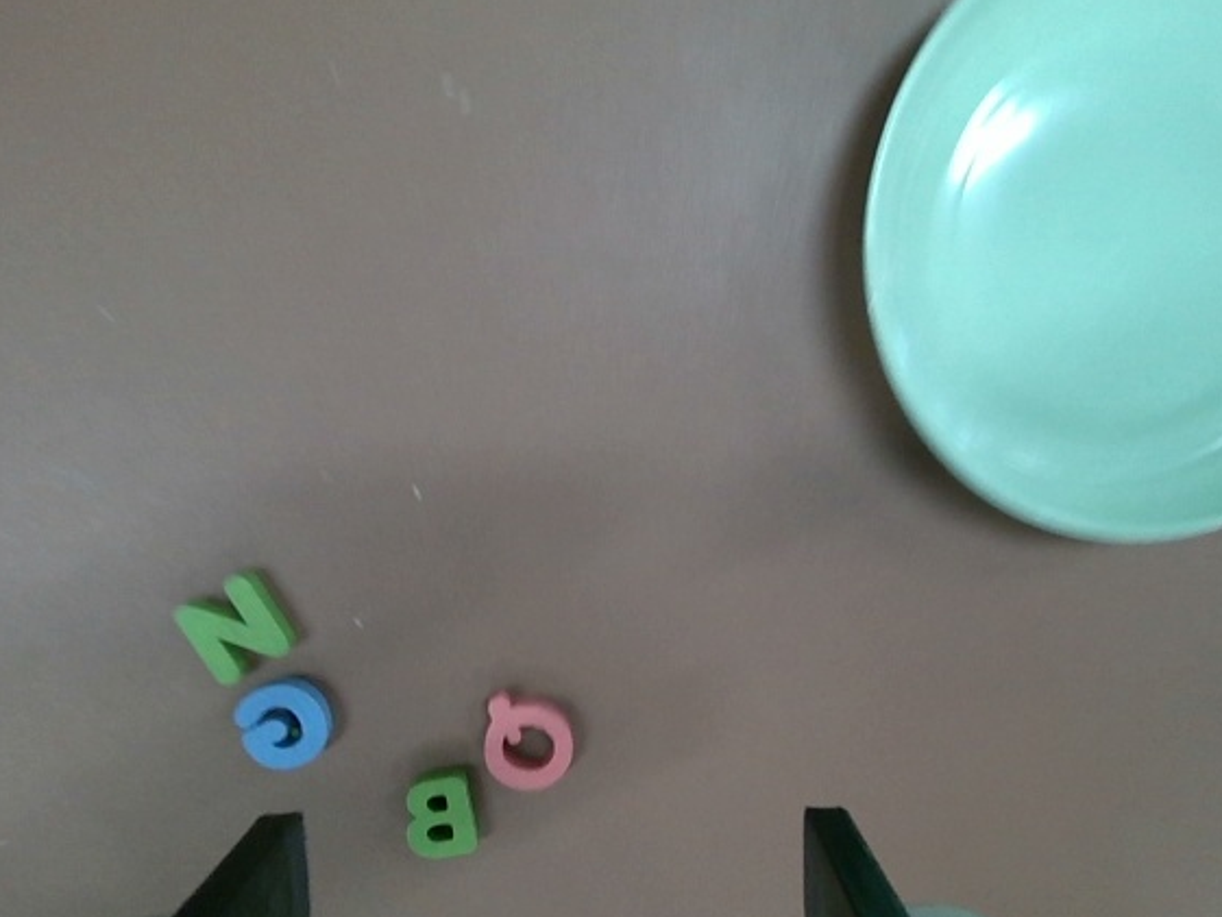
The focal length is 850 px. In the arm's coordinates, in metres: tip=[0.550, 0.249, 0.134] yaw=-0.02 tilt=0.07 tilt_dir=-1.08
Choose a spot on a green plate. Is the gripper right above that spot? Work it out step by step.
Green plate: pixel (1088, 192)
Going straight down, the gripper lands at: (563, 617)
Offset right in the picture: about 0.178 m
Offset up in the picture: about 0.144 m
Picture right, in the arm's axes = (cos(yaw), sin(yaw)) = (cos(-0.02), sin(-0.02)) = (1.000, -0.020)
Picture up, in the arm's axes = (-sin(yaw), cos(yaw)) = (0.020, 1.000)
Move = offset right * picture right + offset up * picture up = 0.178 * (1.000, -0.020) + 0.144 * (0.020, 1.000) = (0.181, 0.140) m
New position = tip + move = (0.550, 0.249) + (0.181, 0.140) = (0.731, 0.389) m
Distance to move = sqrt(0.181^2 + 0.140^2) = 0.229 m
Lined up (within 0.02 m)? 0.229 >= 0.02, so no
